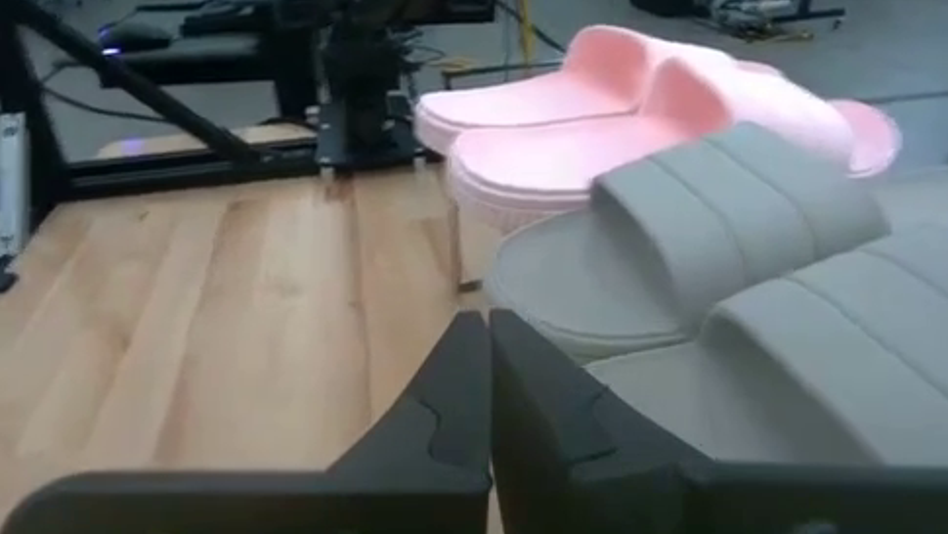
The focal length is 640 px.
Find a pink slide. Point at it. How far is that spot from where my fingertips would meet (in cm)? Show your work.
Where the fingertips would meet: at (493, 329), depth ~ 10.9 cm
Pink slide: at (597, 89), depth ~ 41.5 cm
Forward = object depth - fingertip depth = 41.5 - 10.9 = 30.6 cm
Right of the fingertips ~ 9.8 cm
Down from the fingertips ~ -10.5 cm
Total distance = sqrt(forward**2 + right**2 + down**2) = sqrt(30.6**2 + 9.8**2 + (-10.5)**2) = 33.8 cm
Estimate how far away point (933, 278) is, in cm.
16.8
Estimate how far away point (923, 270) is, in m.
0.170
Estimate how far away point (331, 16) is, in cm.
52.2
